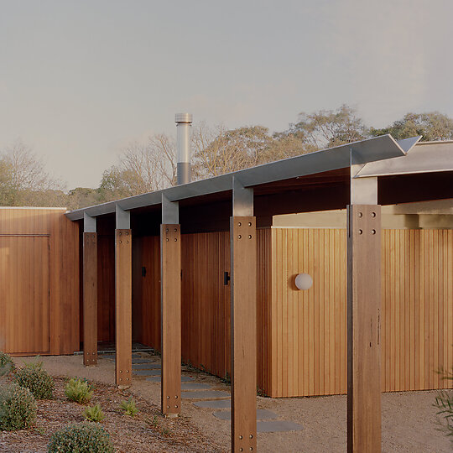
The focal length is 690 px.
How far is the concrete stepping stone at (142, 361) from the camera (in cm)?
1138.3
